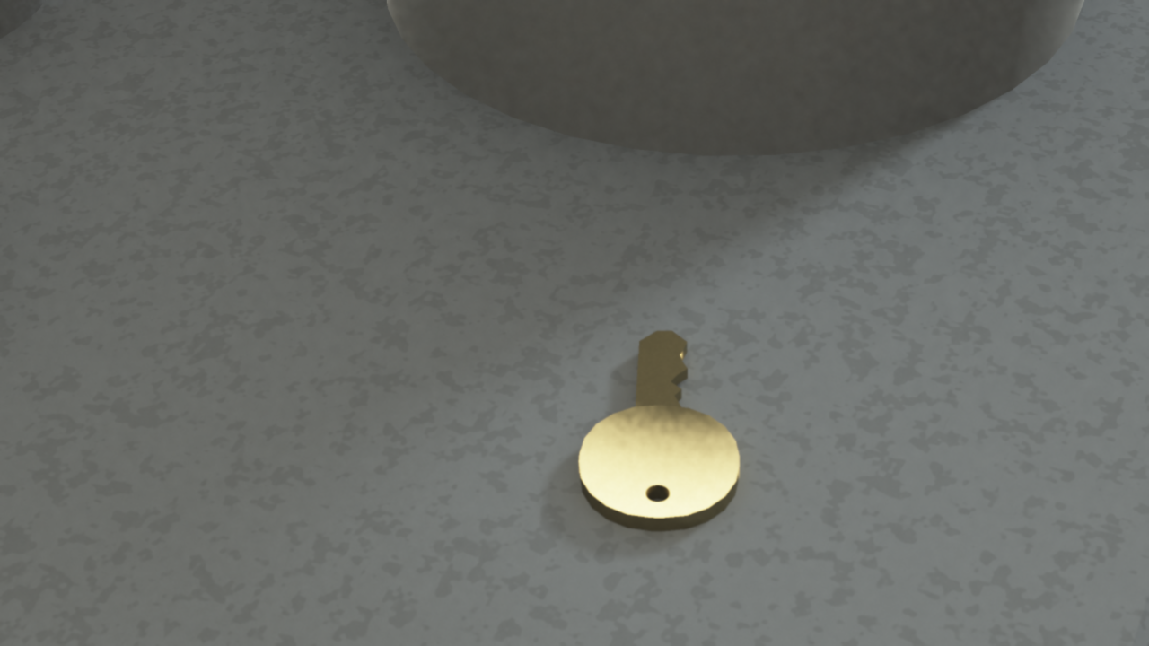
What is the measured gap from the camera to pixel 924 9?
345 mm

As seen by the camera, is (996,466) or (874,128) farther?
(874,128)

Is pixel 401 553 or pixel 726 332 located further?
pixel 726 332

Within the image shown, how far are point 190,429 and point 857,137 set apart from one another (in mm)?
147

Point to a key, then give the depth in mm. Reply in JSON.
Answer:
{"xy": [659, 451], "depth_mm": 291}

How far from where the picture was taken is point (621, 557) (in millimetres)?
278

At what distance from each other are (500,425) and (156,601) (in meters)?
0.064

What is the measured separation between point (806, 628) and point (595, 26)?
5.37 inches

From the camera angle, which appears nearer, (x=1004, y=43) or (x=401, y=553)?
(x=401, y=553)

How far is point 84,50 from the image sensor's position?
0.403 meters

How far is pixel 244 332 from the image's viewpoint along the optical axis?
32.4cm

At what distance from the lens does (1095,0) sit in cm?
40.3

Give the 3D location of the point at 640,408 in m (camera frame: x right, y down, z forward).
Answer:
(0.011, 0.014, 0.299)

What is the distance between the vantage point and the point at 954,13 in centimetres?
35.0

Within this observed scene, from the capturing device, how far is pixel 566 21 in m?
0.350

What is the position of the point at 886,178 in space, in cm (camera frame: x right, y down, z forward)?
(6.2, -2.9, 35.3)

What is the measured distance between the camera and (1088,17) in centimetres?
39.7

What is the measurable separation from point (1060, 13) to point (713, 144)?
8.3 cm
